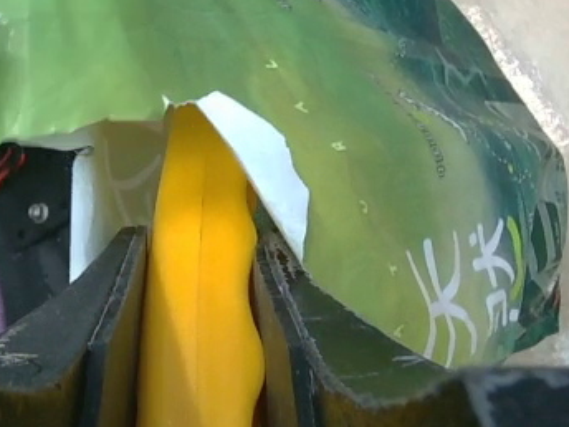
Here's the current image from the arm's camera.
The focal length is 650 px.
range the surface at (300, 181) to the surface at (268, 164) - 7 mm
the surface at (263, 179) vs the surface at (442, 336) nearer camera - the surface at (263, 179)
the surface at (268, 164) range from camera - 120 mm
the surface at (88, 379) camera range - 75 mm
